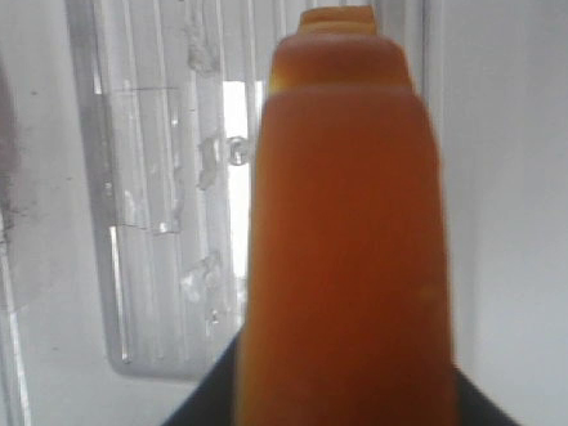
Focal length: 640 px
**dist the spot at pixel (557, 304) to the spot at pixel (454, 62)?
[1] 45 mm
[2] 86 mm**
2

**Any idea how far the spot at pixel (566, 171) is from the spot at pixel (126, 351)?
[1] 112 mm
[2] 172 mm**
2

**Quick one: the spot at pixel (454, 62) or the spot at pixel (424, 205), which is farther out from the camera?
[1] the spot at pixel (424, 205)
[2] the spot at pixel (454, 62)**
2

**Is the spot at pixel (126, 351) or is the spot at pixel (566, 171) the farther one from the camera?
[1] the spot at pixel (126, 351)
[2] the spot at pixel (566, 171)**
1

